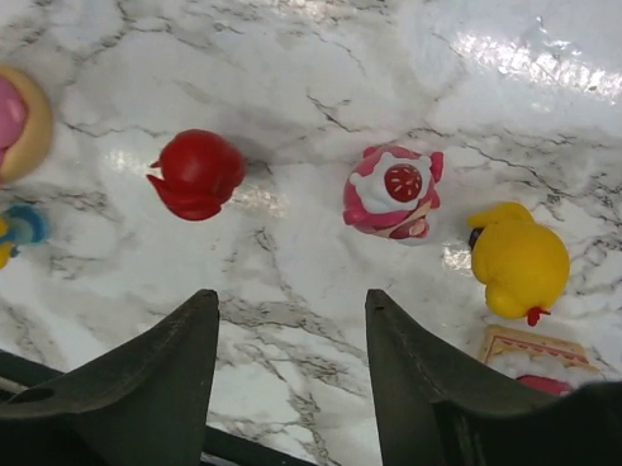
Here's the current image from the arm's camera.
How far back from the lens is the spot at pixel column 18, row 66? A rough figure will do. approximately 10 inches
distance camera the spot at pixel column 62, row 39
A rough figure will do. approximately 9 inches
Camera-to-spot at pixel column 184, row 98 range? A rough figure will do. approximately 9 inches
